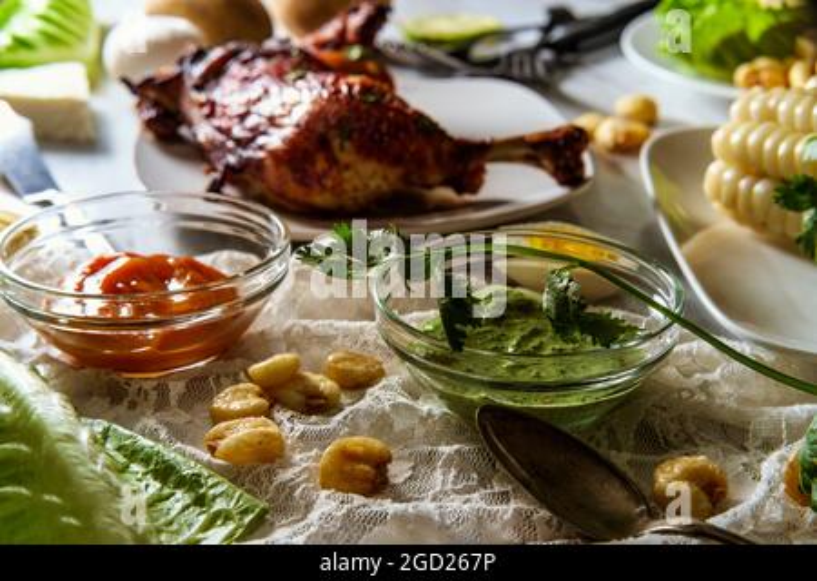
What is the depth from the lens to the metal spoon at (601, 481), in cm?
32.2
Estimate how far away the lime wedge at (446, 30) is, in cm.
77.9
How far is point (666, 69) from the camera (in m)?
0.704
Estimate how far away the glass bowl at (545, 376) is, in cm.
34.4
